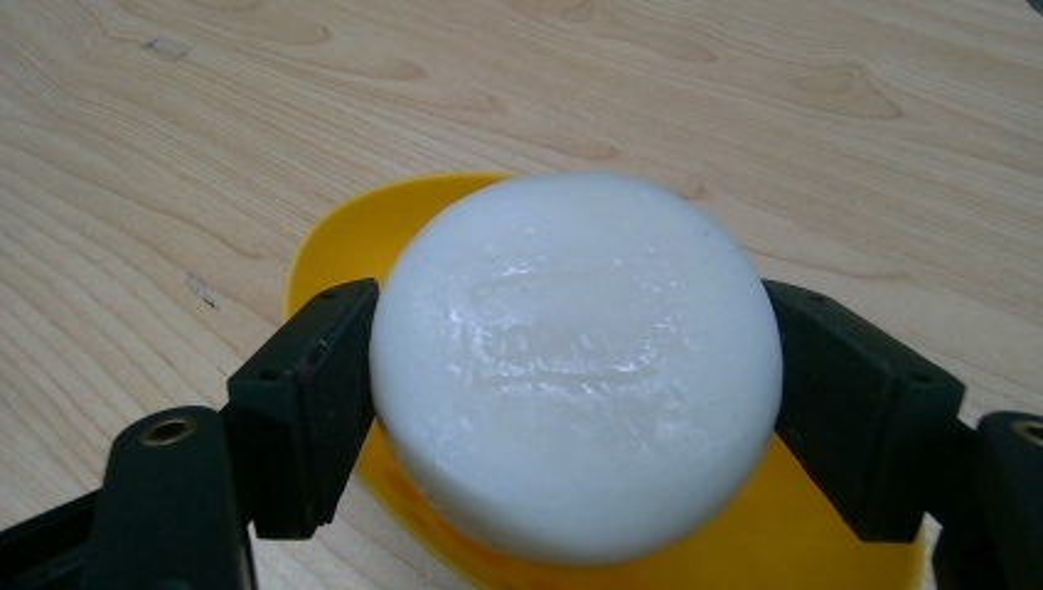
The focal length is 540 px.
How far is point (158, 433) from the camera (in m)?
0.064
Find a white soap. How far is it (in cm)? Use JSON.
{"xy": [576, 357], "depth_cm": 7.5}
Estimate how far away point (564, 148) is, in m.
0.190
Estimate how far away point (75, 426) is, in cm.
16.2
